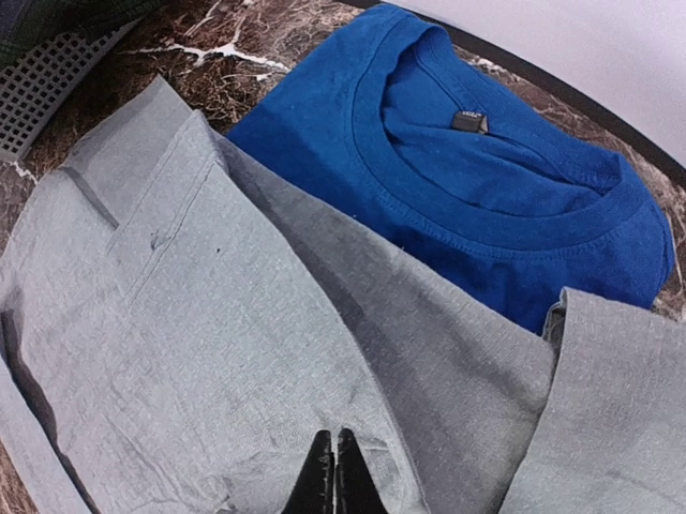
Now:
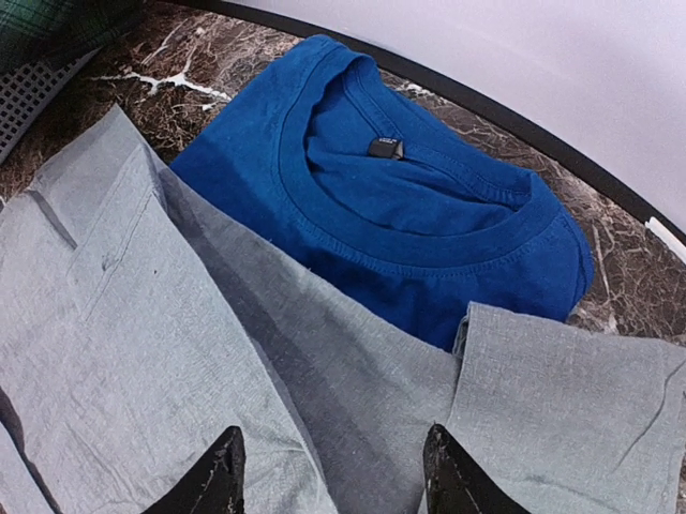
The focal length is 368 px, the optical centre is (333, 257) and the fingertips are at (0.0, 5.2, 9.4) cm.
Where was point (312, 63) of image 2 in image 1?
[382, 32]
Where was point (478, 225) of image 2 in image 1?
[567, 207]
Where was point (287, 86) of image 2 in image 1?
[356, 55]
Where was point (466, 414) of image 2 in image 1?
[561, 407]
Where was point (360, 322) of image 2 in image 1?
[458, 308]
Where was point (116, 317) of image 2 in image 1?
[166, 301]
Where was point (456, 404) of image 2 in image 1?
[552, 396]
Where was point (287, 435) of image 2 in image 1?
[370, 433]
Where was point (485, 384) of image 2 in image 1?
[580, 375]
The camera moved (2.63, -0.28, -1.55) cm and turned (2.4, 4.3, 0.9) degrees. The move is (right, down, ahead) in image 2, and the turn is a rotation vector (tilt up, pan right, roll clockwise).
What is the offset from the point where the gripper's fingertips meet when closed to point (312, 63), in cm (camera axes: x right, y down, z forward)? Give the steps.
Match in image 1: (382, 32)
Lens distortion: too large to triangulate
Estimated depth ≈ 21.2 cm
Right of the camera ≈ -1.3 cm
Down from the camera ≈ -12.4 cm
From the fingertips = (right, down, depth) - fingertips = (-1.3, -12.4, 21.2) - (0.0, 5.2, 9.4) = (-1.3, -17.6, 11.8) cm
Between the fingers? no
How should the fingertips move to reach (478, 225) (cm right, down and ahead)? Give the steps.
Match in image 1: (567, 207)
Lens distortion: too large to triangulate
Estimated depth ≈ 16.9 cm
Right of the camera ≈ 7.1 cm
Down from the camera ≈ -1.6 cm
From the fingertips = (right, down, depth) - fingertips = (7.1, -1.6, 16.9) - (0.0, 5.2, 9.4) = (7.1, -6.8, 7.5) cm
Between the fingers? no
